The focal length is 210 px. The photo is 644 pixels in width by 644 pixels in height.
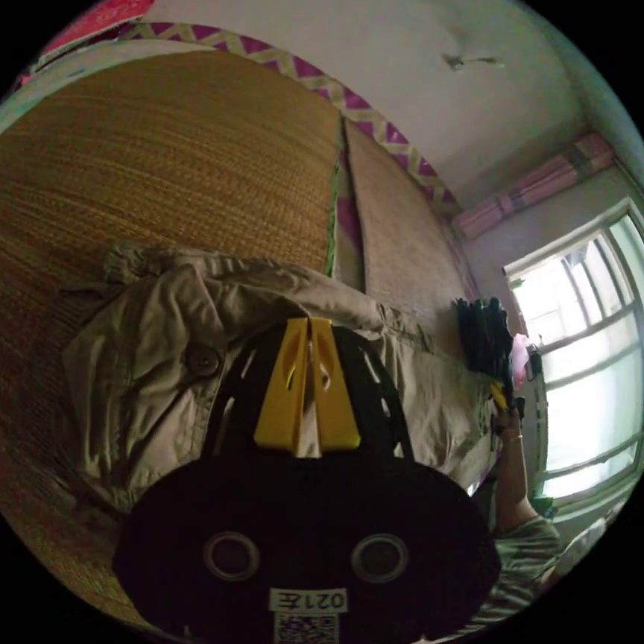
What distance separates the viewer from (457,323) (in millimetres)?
945

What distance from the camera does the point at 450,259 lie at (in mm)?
1378

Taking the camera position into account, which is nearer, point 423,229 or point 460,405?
point 460,405

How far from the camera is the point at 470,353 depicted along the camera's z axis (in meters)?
0.870

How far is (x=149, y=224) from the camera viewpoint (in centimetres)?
20.7

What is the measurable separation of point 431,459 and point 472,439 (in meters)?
0.485

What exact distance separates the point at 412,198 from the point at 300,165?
3.852ft

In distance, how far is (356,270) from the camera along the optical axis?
548 millimetres

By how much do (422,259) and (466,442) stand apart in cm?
83.5

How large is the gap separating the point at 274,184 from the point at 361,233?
31.9cm

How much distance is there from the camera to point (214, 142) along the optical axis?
308 mm

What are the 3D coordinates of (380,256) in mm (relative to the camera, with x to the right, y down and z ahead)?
(185, -207, 631)

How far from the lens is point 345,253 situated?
1.785ft

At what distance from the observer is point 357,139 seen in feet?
3.455

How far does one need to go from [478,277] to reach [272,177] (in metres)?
2.533

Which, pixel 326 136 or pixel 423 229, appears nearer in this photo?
pixel 326 136

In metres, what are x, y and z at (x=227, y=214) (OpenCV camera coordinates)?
(-0.153, -0.176, 0.296)

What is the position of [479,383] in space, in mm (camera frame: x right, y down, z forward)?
(797, 312, 863)

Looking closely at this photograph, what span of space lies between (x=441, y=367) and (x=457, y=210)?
104.42 inches

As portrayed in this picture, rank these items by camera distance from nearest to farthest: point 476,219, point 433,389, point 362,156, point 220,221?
point 220,221 → point 433,389 → point 362,156 → point 476,219

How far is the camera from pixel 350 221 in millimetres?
618

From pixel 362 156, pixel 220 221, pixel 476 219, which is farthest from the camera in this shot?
pixel 476 219

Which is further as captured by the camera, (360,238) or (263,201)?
(360,238)
